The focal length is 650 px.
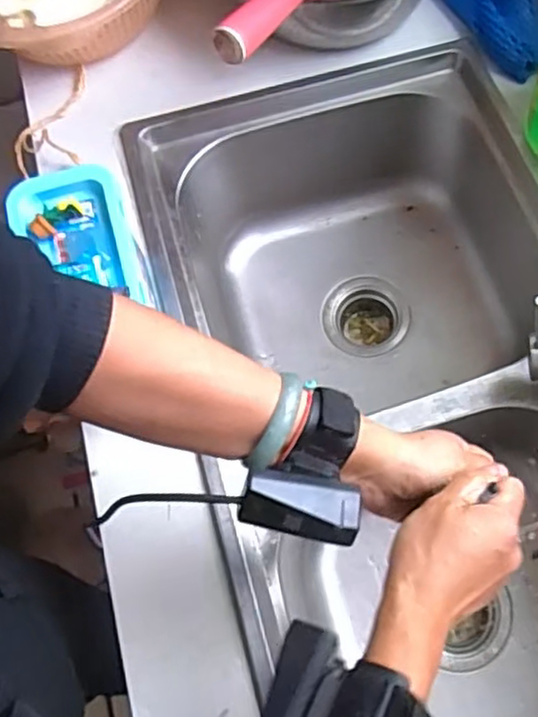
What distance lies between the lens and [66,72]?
755mm

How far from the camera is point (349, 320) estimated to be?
2.812 feet

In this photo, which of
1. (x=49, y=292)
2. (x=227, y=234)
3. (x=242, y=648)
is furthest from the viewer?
(x=227, y=234)

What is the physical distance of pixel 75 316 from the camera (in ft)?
1.134

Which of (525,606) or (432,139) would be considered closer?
(525,606)

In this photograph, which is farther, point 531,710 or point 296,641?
point 531,710

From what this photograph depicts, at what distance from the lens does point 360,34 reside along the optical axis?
27.19 inches

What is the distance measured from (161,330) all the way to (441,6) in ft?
1.831

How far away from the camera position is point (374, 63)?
704 millimetres

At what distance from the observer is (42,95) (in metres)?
0.748

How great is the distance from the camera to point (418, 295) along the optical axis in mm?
817

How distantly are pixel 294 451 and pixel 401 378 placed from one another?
405mm

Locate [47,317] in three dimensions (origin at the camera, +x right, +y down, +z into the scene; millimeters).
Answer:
(-101, -21, 334)

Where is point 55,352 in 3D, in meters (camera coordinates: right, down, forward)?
(-0.100, -0.004, 0.344)

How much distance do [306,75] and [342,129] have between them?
2.92 inches

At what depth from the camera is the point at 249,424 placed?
387 mm

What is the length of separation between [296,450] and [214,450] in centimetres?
4.9

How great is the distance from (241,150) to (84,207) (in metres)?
0.242

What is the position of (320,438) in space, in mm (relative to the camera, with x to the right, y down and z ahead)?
(35, 49, 402)

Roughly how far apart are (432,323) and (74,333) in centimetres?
54.7

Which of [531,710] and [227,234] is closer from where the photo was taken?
[531,710]

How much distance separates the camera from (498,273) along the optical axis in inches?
30.80

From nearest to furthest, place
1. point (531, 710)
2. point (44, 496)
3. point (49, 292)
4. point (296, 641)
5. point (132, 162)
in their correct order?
point (49, 292)
point (296, 641)
point (531, 710)
point (132, 162)
point (44, 496)
